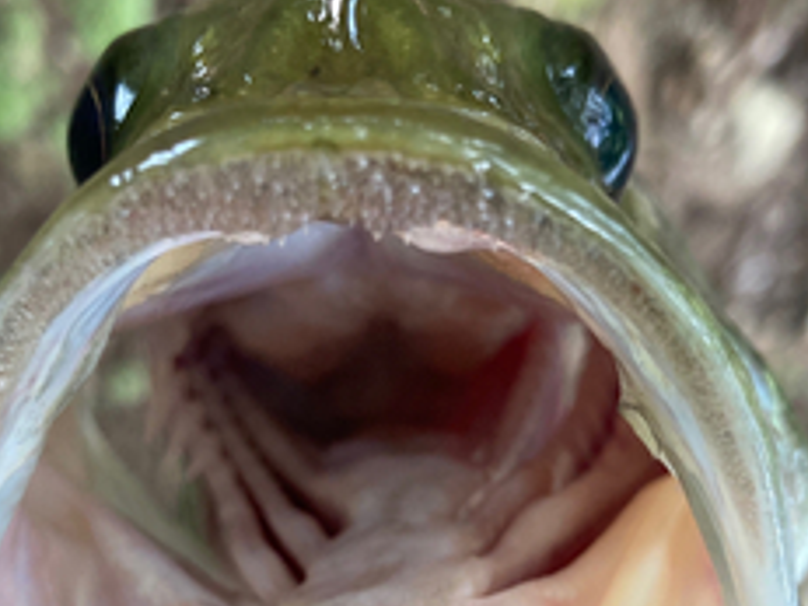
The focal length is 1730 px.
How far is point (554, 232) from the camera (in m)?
0.232
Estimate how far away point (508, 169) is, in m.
0.230
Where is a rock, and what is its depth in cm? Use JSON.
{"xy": [764, 131], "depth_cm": 54.7}
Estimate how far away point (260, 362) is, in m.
0.362
